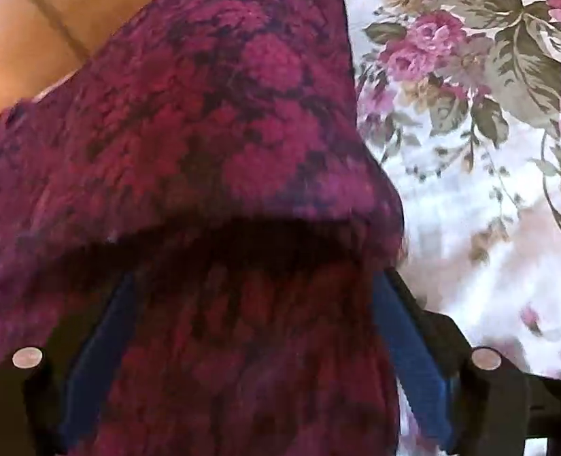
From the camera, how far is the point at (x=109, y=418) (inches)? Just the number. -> 5.4
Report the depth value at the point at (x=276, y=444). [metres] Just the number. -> 0.113
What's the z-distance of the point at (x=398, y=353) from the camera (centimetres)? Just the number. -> 9.7
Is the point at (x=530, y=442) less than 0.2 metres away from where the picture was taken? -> yes
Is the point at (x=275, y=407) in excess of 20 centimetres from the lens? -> no
